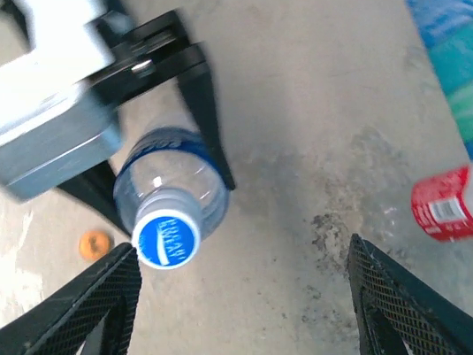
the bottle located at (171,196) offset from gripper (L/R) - 0.03 metres to the left
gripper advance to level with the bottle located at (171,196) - 0.06 metres
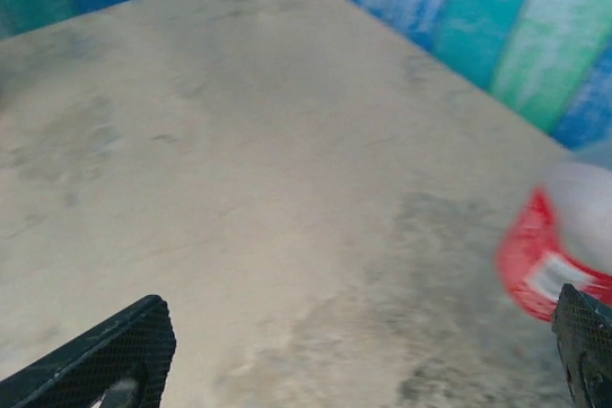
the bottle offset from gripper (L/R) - 0.12 metres to the right
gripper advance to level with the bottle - 0.11 metres
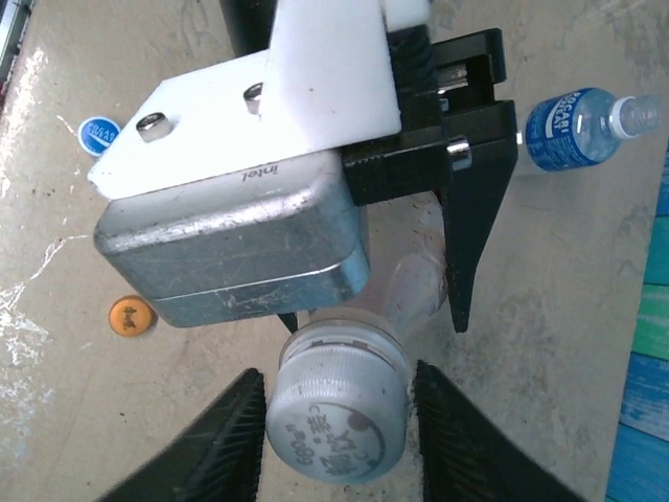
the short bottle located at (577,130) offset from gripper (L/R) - 0.19 metres to the right
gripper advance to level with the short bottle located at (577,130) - 0.26 metres
